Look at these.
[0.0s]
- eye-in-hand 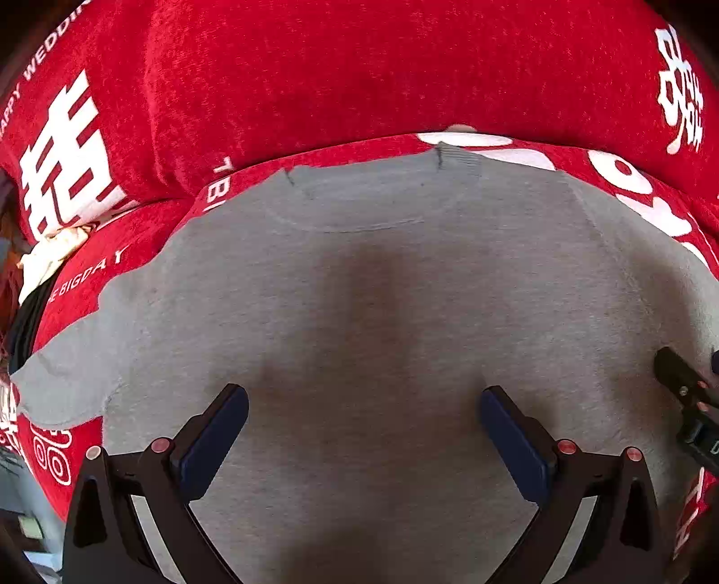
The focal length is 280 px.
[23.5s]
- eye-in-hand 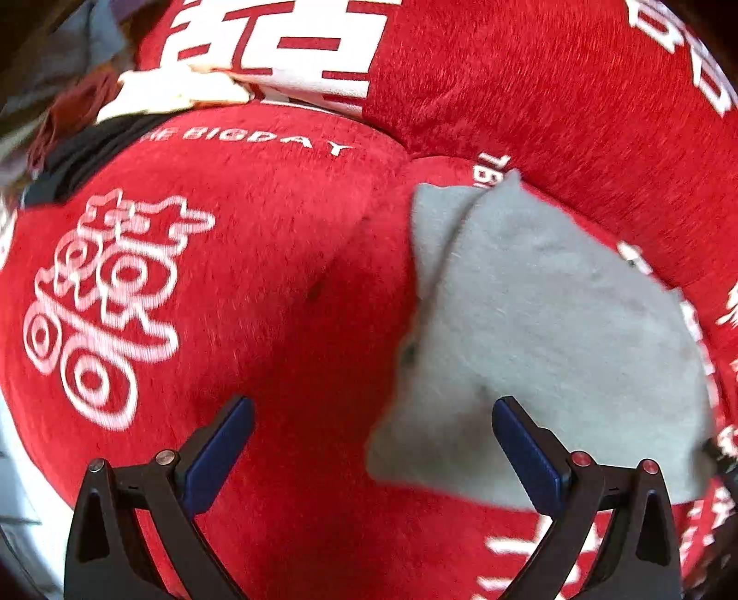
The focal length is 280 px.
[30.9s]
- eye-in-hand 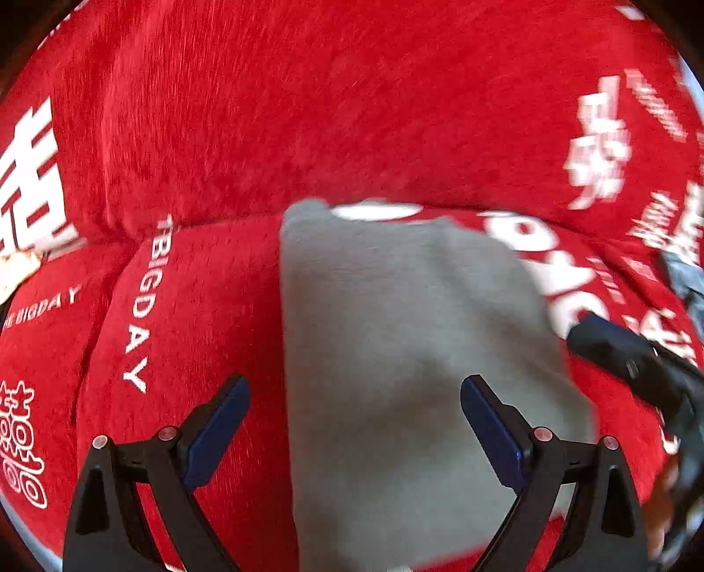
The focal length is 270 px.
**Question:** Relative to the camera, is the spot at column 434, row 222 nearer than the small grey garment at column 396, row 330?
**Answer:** no

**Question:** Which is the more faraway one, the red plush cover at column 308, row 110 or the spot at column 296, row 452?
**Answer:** the red plush cover at column 308, row 110

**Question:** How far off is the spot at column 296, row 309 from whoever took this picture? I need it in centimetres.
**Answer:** 18.0 cm

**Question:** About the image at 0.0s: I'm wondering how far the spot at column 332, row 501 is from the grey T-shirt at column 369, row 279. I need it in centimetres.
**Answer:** 11.3 cm

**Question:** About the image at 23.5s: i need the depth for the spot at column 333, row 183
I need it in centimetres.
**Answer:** 23.4 cm

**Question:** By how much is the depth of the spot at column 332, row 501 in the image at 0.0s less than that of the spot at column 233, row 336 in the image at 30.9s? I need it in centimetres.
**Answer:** 10.8 cm

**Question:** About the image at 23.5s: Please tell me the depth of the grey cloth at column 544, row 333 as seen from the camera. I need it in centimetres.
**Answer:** 14.1 cm

